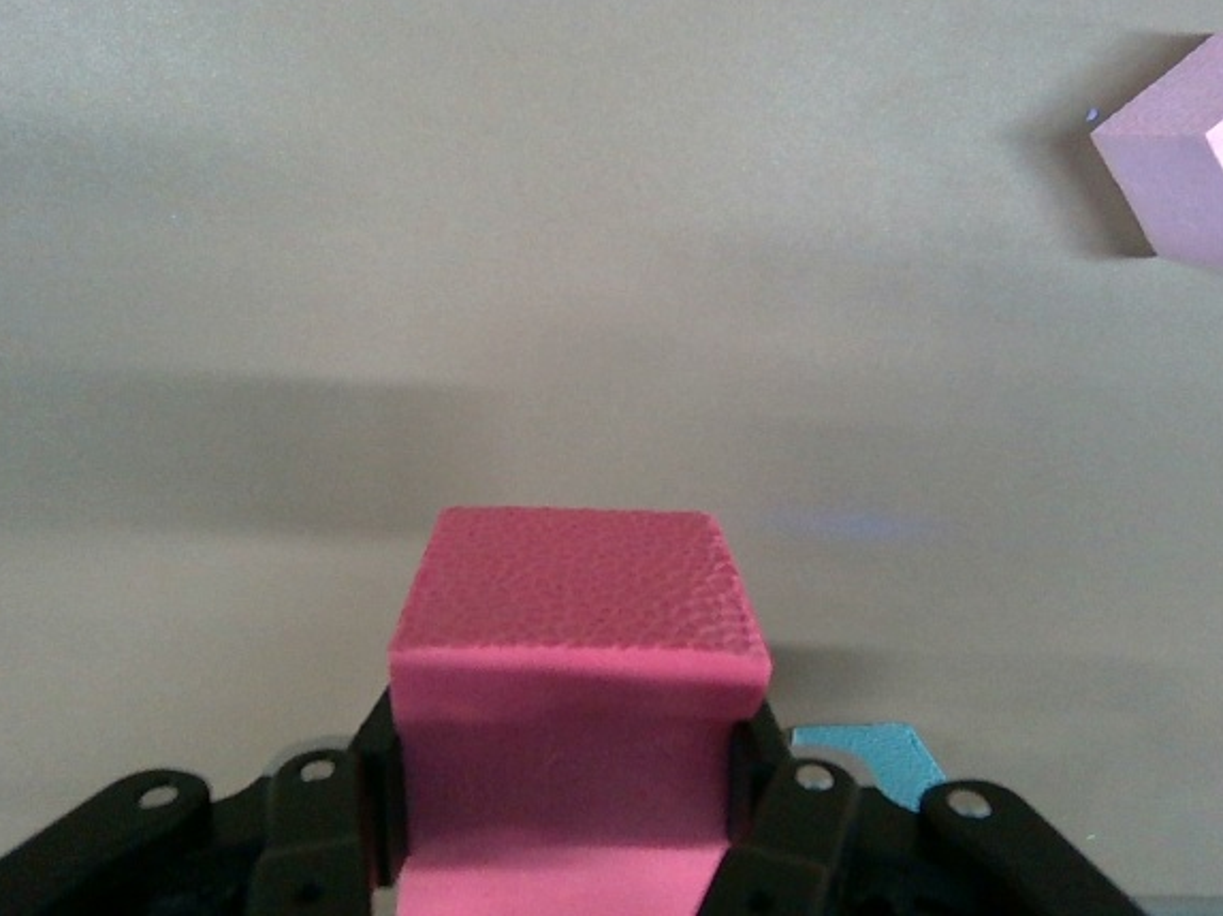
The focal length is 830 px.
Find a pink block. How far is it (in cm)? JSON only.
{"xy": [1206, 152], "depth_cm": 27.2}
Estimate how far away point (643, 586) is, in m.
0.143
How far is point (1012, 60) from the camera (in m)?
0.310
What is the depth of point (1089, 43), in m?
0.311
